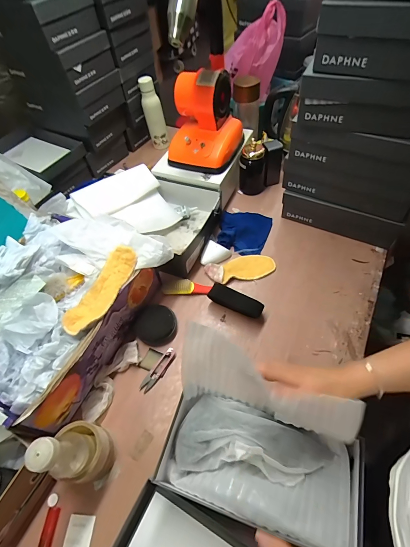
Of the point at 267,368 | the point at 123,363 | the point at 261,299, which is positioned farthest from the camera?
the point at 261,299

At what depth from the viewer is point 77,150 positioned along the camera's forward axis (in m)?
0.976

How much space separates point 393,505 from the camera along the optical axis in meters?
0.356

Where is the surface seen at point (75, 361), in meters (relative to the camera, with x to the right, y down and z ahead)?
(-0.228, 0.155, 0.508)

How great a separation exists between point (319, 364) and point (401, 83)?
0.526 m

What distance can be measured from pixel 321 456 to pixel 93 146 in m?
1.012

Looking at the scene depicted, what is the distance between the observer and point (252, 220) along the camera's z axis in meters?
0.836

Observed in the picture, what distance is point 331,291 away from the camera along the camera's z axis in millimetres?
696

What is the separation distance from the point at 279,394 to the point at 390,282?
0.866 meters

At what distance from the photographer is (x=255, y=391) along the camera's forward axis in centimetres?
45.1

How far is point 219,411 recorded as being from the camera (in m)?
0.497

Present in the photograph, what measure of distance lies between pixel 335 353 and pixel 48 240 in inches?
26.46

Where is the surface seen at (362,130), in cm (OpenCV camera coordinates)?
(30.9, -27.9, 56.4)

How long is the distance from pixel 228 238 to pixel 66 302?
1.414ft

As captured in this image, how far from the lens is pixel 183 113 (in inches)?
32.43

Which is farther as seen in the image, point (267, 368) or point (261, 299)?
point (261, 299)

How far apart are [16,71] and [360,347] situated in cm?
118.3

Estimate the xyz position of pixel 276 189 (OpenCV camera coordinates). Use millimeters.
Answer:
(227, -265, 915)

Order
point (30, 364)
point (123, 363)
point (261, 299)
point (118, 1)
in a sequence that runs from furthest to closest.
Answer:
point (118, 1)
point (261, 299)
point (123, 363)
point (30, 364)

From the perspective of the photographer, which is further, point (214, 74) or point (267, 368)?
point (214, 74)

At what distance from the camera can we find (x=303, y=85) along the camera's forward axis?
54.5 cm

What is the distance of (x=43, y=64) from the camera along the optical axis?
2.523 ft

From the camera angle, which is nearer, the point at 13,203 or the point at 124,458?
the point at 124,458
